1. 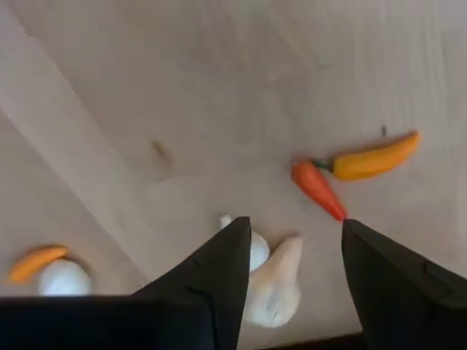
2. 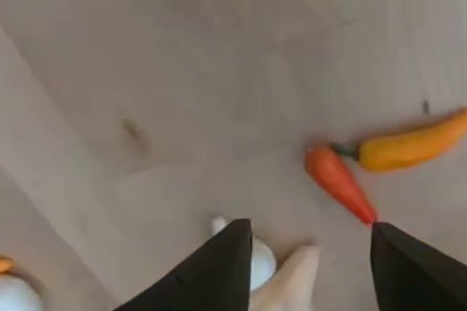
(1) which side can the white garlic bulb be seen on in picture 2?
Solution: left
